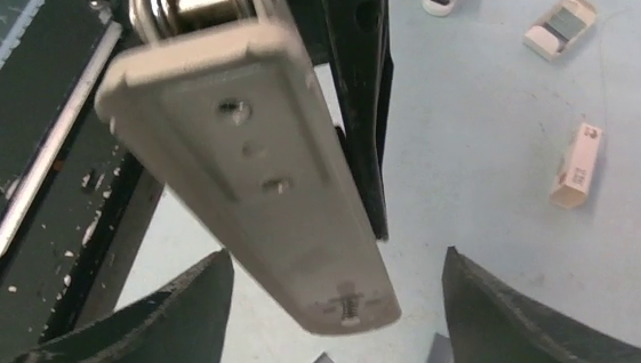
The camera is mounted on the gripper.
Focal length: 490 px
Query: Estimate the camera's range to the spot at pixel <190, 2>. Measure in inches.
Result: ~3.3 in
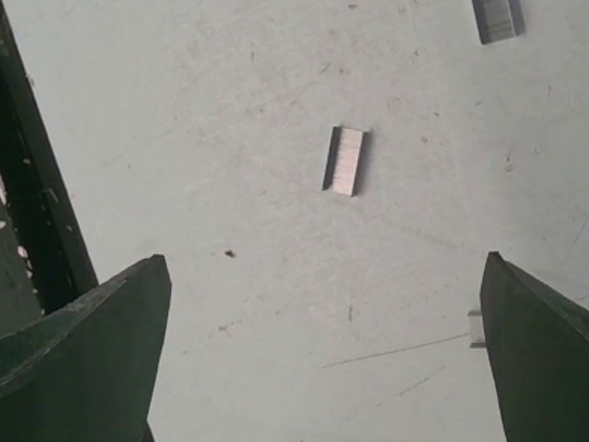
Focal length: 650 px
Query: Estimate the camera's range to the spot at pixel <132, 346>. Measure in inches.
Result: ~4.8 in
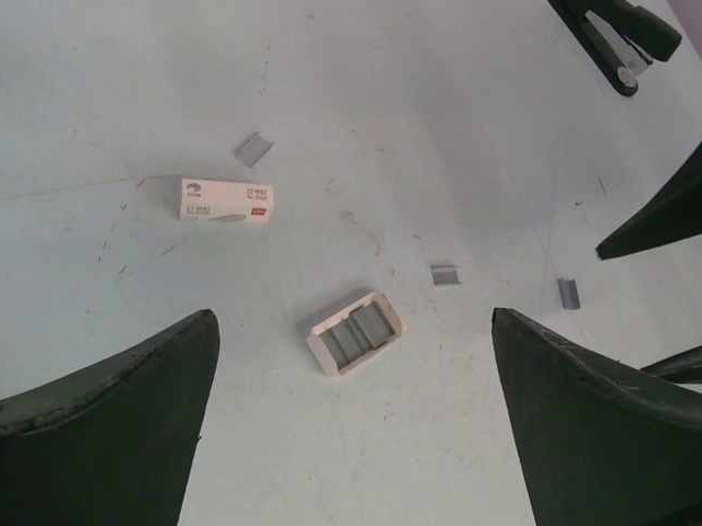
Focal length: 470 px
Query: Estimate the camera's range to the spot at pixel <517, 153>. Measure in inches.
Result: ~17.0 in
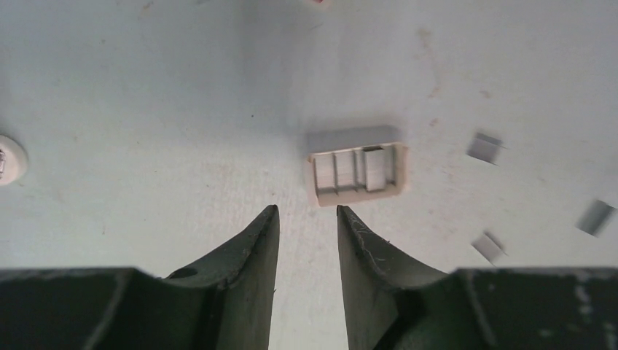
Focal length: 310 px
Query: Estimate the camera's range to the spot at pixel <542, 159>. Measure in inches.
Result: ~8.6 in
